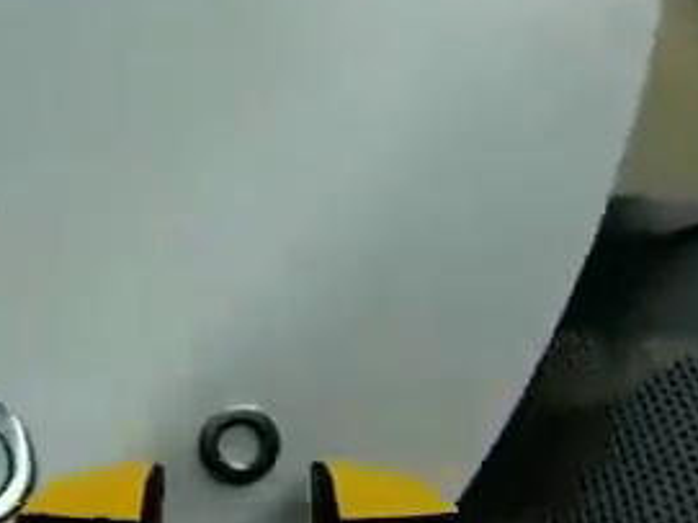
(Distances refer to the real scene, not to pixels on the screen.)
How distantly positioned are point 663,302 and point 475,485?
85 millimetres

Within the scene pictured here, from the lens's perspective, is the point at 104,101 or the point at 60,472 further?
the point at 104,101

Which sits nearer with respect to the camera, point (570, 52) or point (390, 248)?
point (390, 248)

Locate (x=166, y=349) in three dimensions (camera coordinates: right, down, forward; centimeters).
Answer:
(-4.5, 2.2, 12.9)

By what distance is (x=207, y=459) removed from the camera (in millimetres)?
124

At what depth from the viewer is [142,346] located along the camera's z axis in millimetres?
128

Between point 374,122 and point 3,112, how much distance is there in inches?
4.32

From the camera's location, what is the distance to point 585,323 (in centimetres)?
17.0

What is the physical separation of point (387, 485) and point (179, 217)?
85mm

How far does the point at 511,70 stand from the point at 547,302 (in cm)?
8.0

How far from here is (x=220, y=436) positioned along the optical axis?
0.13 meters

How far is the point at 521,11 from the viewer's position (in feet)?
0.62

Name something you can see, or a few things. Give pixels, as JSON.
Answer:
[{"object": "dark ring", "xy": [243, 446]}]

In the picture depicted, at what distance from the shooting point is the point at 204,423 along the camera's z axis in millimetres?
128

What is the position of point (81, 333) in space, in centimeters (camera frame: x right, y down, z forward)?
(-6.6, 1.9, 12.4)

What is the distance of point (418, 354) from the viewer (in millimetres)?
146

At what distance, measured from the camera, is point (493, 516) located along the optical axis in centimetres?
14.3

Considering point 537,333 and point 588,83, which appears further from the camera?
point 588,83
